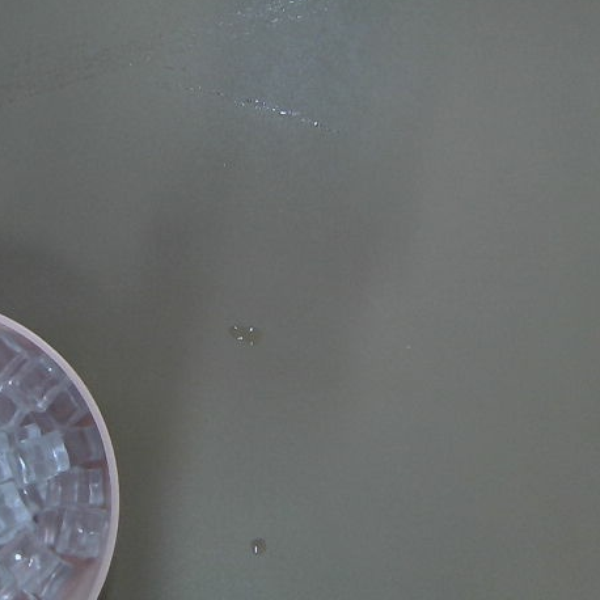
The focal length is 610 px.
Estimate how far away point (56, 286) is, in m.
0.393
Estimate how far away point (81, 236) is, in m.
0.397
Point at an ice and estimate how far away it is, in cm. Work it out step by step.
Location: (43, 456)
Opposite edges: (17, 465), (66, 451)
Size in the image = √((66 − 17)² + (465 − 451)²) = 51 px
Real size ≈ 2.6 cm
Distance = focal length × real size ÷ size in the image = 610 × 2.6 ÷ 51 = 31.1 cm
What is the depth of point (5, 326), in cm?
30.0
